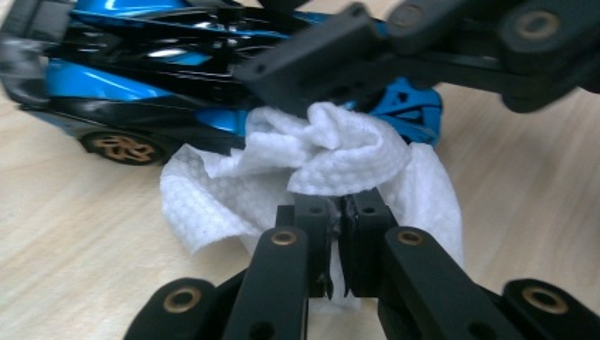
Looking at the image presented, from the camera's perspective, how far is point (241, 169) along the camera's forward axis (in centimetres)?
8.6

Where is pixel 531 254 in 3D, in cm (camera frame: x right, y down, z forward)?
(9.8, 3.6, 12.9)

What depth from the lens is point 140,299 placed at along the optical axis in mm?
91

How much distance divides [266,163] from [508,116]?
5.86 inches

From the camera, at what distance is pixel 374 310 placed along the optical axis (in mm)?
95

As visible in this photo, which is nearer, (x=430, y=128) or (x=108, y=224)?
(x=108, y=224)

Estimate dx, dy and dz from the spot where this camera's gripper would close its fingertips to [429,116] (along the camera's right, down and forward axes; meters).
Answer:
(0.043, -0.029, 0.011)

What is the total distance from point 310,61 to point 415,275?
5.2cm

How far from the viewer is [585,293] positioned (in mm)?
126

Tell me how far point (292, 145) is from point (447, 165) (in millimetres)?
93

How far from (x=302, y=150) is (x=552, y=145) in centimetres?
15.8

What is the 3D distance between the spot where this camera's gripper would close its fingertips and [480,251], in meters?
0.069

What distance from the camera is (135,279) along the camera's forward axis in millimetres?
93

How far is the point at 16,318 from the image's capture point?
83 millimetres

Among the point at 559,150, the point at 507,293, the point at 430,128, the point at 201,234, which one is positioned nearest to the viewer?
the point at 507,293

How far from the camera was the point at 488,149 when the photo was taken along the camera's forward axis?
15.0cm

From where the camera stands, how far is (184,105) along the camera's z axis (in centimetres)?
9.2

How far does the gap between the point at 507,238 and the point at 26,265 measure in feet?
0.566

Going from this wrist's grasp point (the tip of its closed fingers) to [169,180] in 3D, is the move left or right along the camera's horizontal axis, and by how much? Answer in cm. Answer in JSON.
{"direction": "left", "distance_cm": 4.7}

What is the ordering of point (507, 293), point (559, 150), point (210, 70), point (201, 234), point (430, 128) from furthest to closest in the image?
1. point (559, 150)
2. point (430, 128)
3. point (210, 70)
4. point (201, 234)
5. point (507, 293)

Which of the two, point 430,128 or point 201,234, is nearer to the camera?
point 201,234

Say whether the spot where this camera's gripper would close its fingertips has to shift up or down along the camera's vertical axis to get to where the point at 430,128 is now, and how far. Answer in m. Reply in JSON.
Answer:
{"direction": "up", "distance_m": 0.024}

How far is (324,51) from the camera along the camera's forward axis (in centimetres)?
7.2

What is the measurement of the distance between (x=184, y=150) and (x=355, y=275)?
0.058 metres

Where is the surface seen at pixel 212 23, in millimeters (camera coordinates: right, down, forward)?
(-29, -49, 103)

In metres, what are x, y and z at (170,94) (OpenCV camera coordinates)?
(-0.039, -0.023, 0.092)

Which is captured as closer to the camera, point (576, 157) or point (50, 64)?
point (50, 64)
